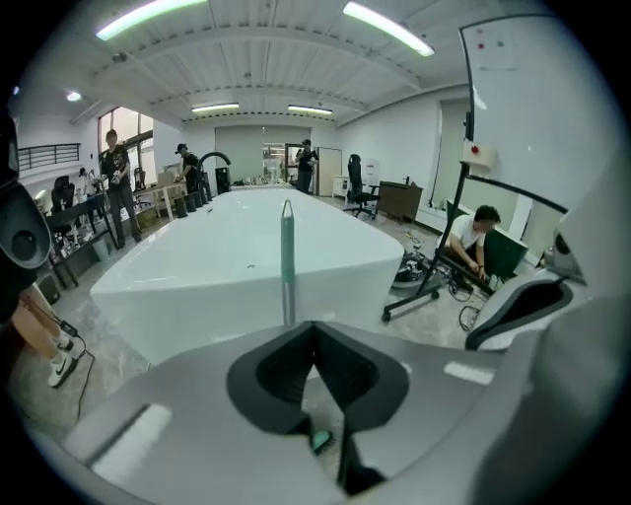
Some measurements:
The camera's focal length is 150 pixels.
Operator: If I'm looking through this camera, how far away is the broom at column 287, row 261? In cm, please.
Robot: Close to 19.2 centimeters.
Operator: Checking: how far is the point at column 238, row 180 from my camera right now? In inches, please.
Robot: Around 171.0 inches.
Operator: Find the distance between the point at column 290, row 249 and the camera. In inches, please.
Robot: That's 7.4 inches.
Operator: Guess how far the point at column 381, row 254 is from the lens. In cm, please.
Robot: About 28.8 centimeters from the camera.
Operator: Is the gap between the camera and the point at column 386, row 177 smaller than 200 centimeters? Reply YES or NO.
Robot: NO
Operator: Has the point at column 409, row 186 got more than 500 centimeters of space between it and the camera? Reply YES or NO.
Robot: NO
